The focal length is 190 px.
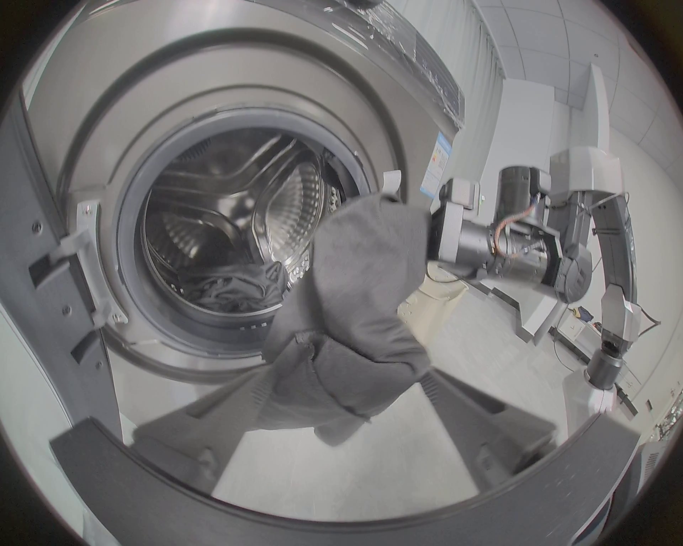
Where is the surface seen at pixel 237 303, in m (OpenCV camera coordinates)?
(-0.202, 0.061, 0.325)

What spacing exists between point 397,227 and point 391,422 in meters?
0.62

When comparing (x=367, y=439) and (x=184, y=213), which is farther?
(x=367, y=439)

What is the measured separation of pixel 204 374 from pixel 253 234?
34.0 centimetres

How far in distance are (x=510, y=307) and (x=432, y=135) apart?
266.2 centimetres

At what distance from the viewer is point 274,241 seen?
500mm

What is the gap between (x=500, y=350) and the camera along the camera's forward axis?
95.7 centimetres

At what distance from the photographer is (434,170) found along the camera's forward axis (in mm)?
288

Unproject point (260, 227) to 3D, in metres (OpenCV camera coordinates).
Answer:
(-0.210, -0.115, 0.445)

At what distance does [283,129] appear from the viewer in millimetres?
140

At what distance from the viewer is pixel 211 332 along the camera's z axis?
0.23 metres

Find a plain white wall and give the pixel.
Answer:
(524, 134)

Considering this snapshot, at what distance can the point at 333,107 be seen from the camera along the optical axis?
0.505 feet

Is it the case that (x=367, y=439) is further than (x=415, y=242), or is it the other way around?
(x=367, y=439)

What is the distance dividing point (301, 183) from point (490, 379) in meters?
1.21

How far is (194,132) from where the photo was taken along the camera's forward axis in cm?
9.7

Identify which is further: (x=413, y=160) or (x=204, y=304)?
(x=204, y=304)

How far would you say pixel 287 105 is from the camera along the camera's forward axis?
12.9cm
